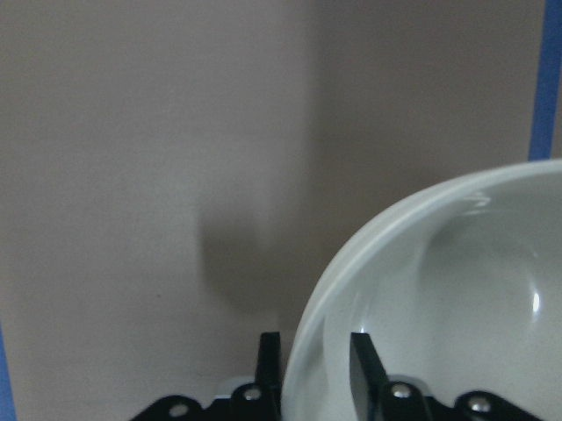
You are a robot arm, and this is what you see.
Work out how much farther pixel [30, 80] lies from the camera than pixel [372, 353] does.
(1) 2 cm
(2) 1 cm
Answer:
(1)
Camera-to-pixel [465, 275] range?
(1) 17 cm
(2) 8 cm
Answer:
(1)
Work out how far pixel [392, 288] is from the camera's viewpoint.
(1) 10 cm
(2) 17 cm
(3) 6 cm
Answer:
(2)
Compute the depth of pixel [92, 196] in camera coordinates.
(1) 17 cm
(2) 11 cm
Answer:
(1)
